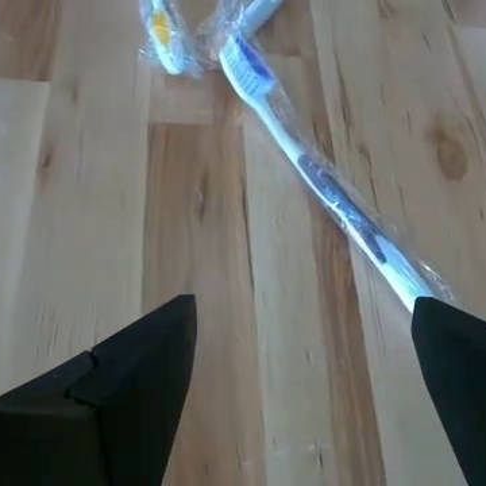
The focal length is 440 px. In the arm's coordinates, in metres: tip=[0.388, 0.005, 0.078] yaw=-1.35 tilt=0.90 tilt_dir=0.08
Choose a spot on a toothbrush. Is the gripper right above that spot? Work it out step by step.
Toothbrush: pixel (251, 78)
Where the gripper would land: (270, 384)
Gap right in the picture: about -0.015 m
Gap up in the picture: about 0.126 m
Picture right, in the arm's axes = (cos(yaw), sin(yaw)) = (cos(-1.35), sin(-1.35)) = (0.219, -0.976)
Picture up, in the arm's axes = (-sin(yaw), cos(yaw)) = (0.976, 0.219)
Move = gap right * picture right + gap up * picture up = -0.015 * (0.219, -0.976) + 0.126 * (0.976, 0.219) = (0.120, 0.042) m
New position = tip + move = (0.388, 0.005) + (0.120, 0.042) = (0.508, 0.047) m
Distance to move = sqrt(0.120^2 + 0.042^2) = 0.127 m
Lined up (within 0.02 m)? 0.127 >= 0.02, so no
